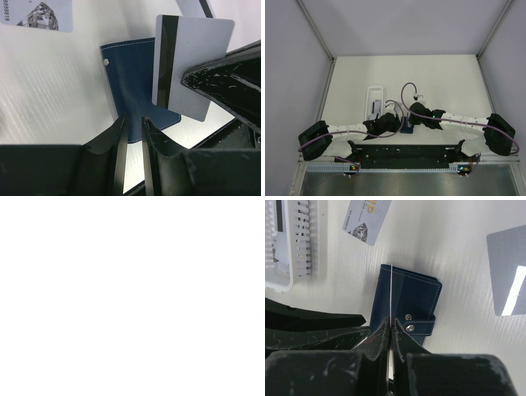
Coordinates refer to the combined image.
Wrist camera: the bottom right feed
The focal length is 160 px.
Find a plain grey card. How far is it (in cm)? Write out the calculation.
Pixel: (509, 273)
Edge pixels: (506, 230), (506, 315)
Apparent size = 315 − 230 = 85 px
Real size ≈ 8.6 cm
Depth = focal length × real size / apparent size = 160 × 8.6 / 85 = 16.2 cm
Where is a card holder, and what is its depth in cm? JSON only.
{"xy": [416, 298], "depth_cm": 18.4}
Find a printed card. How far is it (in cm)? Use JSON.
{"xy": [367, 216], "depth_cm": 20.0}
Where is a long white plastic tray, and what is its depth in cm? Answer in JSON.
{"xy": [303, 236], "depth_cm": 22.9}
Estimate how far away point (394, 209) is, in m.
0.186
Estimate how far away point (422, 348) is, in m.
0.080
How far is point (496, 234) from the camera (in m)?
0.154
